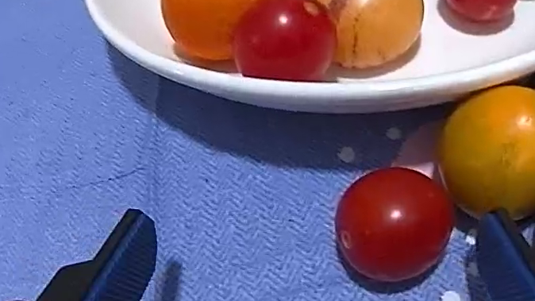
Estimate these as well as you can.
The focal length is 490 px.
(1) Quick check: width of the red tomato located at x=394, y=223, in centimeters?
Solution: 3.0 centimeters
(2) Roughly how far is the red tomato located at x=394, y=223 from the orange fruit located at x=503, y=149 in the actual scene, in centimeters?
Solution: 3.3 centimeters
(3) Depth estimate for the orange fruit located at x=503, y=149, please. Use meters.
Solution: 0.116 meters
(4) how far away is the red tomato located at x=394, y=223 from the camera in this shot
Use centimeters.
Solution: 11.4 centimeters
